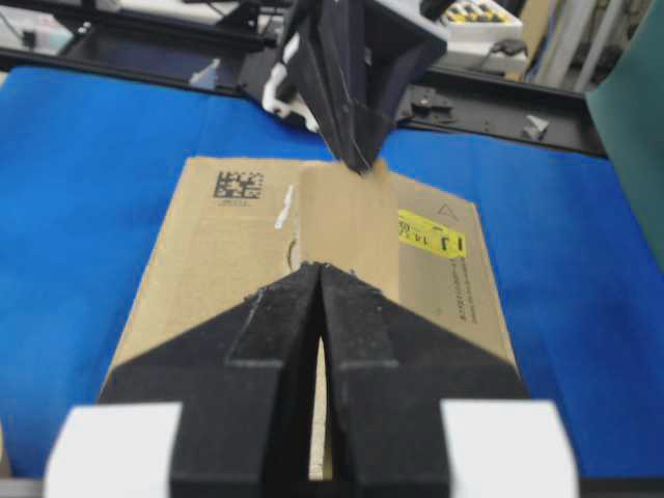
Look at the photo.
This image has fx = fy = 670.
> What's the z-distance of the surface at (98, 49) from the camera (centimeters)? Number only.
85.3
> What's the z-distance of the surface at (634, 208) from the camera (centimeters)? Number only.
73.7
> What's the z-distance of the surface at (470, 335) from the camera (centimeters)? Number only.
37.7
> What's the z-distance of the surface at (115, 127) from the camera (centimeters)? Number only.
68.9
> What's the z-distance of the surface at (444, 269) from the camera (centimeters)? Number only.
41.5
